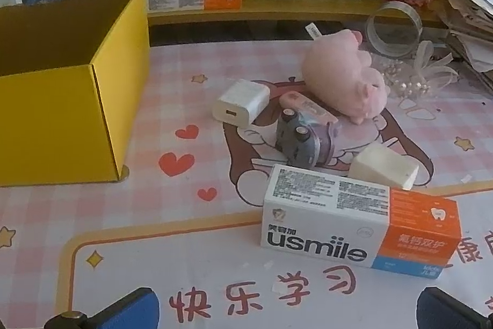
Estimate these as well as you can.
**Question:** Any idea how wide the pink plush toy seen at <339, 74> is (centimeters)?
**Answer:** 7.3 cm

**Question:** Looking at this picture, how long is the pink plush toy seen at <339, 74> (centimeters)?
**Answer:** 10.6 cm

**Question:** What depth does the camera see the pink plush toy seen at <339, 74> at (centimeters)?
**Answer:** 41.4 cm

